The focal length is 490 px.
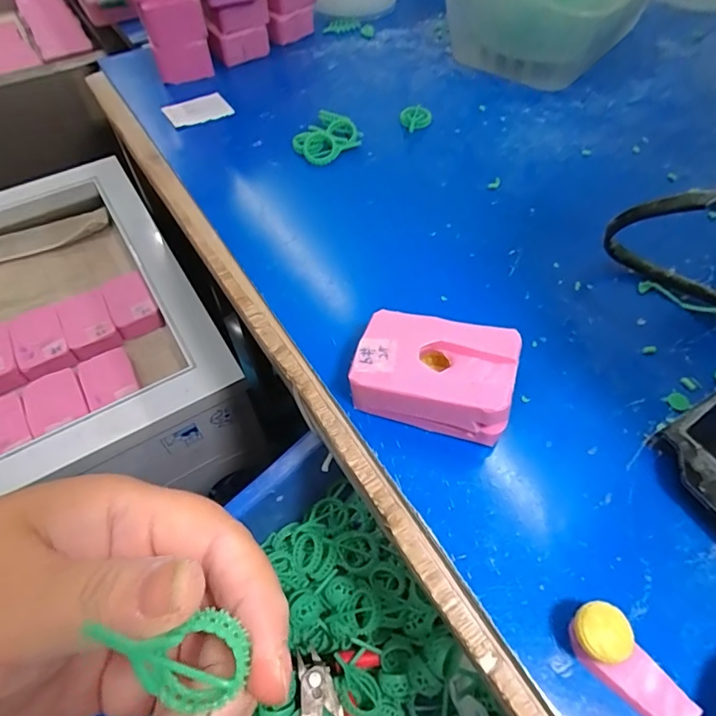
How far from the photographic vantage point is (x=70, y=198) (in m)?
0.597

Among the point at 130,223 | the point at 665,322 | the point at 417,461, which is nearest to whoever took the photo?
the point at 417,461

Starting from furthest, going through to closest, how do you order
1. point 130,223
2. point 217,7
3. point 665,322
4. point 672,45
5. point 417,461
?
1. point 130,223
2. point 672,45
3. point 217,7
4. point 665,322
5. point 417,461

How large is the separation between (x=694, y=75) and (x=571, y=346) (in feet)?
1.123

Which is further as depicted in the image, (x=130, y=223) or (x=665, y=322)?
(x=130, y=223)

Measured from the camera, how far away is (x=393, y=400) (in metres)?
0.214

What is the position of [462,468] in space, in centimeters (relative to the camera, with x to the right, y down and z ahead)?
(4.6, 4.9, 21.6)

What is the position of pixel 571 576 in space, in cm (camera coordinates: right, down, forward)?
(8.3, 8.5, 18.9)

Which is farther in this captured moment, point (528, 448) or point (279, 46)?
point (279, 46)

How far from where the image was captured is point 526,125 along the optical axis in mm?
379

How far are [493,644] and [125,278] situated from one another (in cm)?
49.8

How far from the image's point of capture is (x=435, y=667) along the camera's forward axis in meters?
0.260

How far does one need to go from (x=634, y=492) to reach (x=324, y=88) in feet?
1.256

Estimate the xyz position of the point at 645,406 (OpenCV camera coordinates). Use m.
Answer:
(0.138, 0.023, 0.234)

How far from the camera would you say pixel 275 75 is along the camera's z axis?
445mm

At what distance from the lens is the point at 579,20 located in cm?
36.2

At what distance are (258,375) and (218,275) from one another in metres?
0.872

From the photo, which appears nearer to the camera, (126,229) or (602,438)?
(602,438)

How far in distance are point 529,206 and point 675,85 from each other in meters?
0.225

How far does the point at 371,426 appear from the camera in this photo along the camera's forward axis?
228 mm

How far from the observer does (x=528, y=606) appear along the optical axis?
18.4 centimetres

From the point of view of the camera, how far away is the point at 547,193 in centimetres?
33.0

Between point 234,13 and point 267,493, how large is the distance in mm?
401
